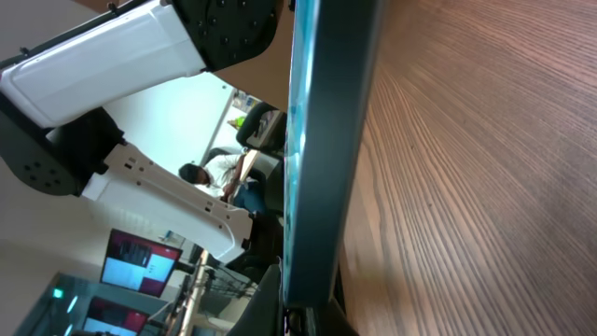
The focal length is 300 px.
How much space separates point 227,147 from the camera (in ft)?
8.431

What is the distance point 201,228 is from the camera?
0.374 metres

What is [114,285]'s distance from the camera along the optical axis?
158.0 centimetres

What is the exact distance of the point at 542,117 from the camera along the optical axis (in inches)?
10.52

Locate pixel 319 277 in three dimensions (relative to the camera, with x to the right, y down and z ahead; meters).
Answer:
(0.005, 0.022, 0.060)

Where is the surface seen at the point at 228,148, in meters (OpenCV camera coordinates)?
(-0.574, -0.156, 2.576)

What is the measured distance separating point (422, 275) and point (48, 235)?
3680 mm

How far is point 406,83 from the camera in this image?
496mm

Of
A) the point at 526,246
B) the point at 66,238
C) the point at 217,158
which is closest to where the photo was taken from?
the point at 526,246

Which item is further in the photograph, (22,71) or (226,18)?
(22,71)

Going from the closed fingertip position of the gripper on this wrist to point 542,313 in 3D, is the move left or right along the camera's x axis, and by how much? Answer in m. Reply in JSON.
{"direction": "right", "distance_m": 0.175}

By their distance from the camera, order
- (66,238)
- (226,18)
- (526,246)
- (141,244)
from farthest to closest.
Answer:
(66,238) > (141,244) > (526,246) > (226,18)

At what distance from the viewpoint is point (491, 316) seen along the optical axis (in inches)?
9.50

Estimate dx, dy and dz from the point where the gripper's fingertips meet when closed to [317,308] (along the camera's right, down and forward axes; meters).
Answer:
(0.005, -0.005, -0.031)

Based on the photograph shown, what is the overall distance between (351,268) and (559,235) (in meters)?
0.264

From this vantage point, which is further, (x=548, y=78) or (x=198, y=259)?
(x=198, y=259)

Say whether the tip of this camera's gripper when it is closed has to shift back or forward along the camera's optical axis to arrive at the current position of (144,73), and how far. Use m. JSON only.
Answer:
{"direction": "forward", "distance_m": 0.147}

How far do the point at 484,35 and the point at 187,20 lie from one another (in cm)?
35.6

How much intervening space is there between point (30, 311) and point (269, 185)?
3.009 meters

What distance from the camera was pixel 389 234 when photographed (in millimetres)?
392

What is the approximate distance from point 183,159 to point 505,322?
261.4 cm

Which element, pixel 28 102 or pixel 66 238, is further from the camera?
pixel 66 238

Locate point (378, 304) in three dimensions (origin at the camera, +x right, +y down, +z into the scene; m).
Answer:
(0.099, 0.165, 0.361)

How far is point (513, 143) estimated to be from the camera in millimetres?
282

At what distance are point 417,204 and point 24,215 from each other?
11.931 ft

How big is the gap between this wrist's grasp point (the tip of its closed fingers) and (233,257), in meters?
0.321

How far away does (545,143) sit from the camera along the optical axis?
25.6 cm
